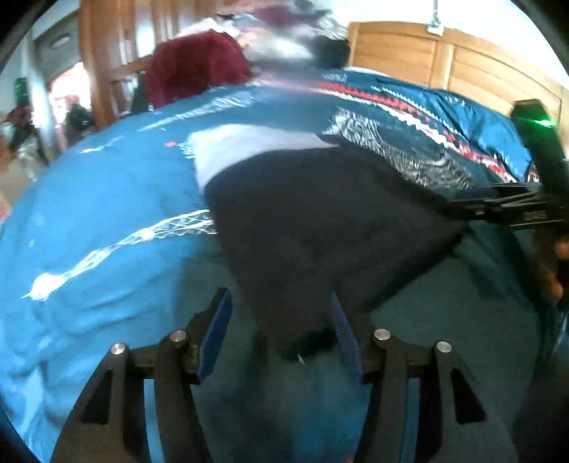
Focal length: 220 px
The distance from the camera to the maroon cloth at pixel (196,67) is 39 inches.
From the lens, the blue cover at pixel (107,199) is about 11 inches away.
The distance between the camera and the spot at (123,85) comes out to 44 inches.
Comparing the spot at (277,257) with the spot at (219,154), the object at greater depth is the spot at (219,154).
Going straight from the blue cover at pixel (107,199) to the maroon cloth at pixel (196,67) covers 50 inches.
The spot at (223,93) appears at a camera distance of 34 inches.
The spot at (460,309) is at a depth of 6 inches.
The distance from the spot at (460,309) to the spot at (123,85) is 87 inches.
